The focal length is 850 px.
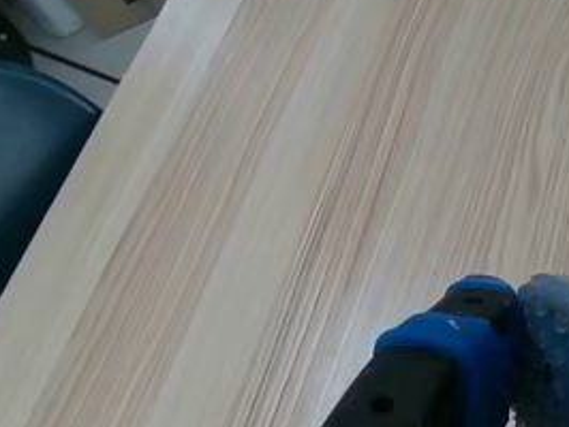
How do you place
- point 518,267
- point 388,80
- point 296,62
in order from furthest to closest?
1. point 296,62
2. point 388,80
3. point 518,267

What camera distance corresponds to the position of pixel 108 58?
228.2 cm

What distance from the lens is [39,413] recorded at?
1.519ft

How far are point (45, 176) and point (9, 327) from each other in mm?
126

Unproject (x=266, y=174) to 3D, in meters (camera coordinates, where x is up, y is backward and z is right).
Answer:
(0.021, -0.493, -0.009)

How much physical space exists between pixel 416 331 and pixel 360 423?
0.020m

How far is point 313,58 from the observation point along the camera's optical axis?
0.539 meters

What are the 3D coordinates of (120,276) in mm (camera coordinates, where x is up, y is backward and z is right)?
(-37, -499, -91)

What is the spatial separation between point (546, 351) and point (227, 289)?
13.71 inches

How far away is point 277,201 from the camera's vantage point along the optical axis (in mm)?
474

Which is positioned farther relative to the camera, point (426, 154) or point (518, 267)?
point (426, 154)

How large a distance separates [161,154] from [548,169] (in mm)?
254

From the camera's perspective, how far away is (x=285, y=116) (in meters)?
0.516

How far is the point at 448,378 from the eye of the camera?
95 millimetres

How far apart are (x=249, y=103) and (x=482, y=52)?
0.491ft

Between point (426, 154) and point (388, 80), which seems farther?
point (388, 80)

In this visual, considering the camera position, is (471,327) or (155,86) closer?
(471,327)

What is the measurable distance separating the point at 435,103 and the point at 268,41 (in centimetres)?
15.3

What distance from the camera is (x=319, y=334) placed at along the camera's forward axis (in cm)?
40.2

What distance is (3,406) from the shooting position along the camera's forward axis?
0.480 m

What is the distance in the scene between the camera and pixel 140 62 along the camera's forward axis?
2.071ft

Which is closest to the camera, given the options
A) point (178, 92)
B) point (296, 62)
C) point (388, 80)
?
point (388, 80)

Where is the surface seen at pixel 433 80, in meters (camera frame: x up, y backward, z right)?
(0.074, -0.474, 0.083)
